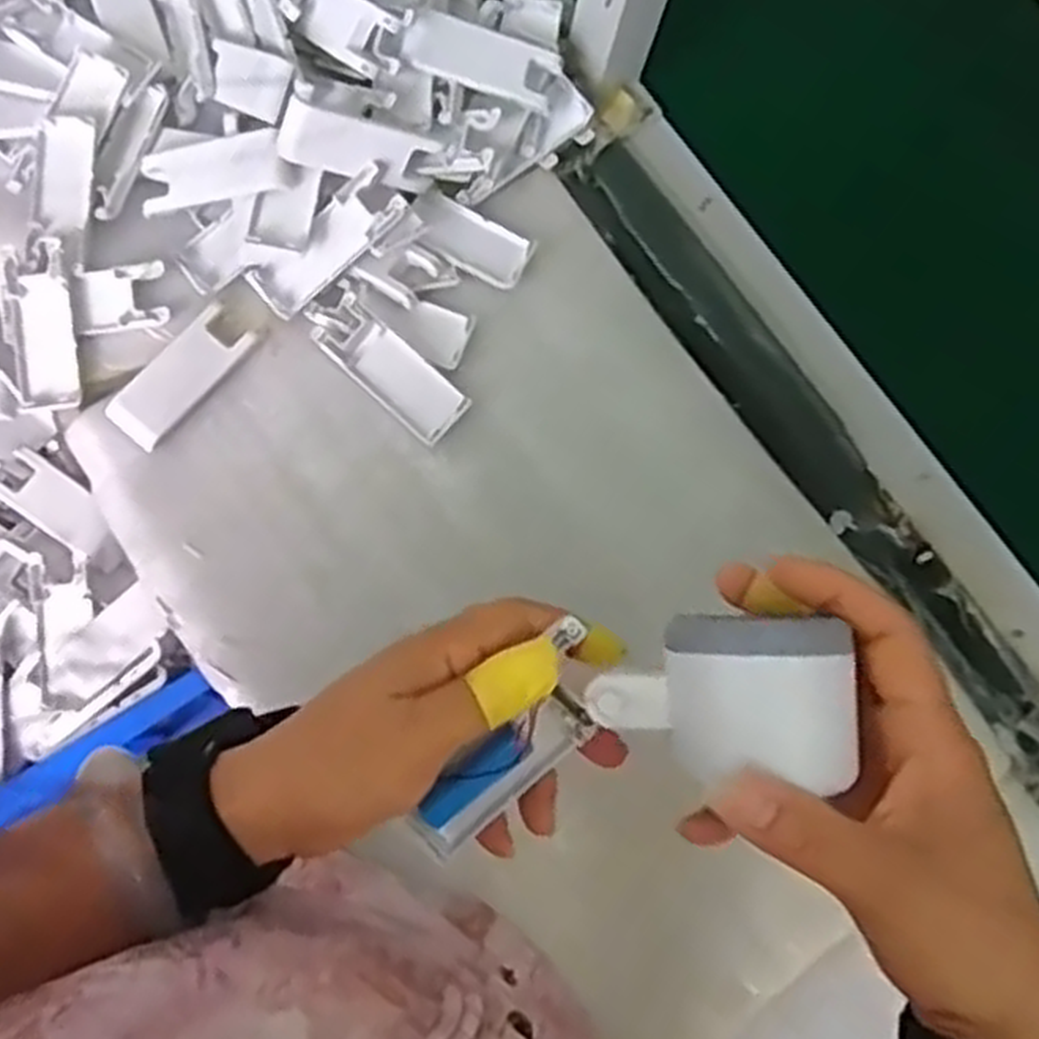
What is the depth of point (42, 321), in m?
0.621
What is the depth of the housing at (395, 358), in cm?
63.2
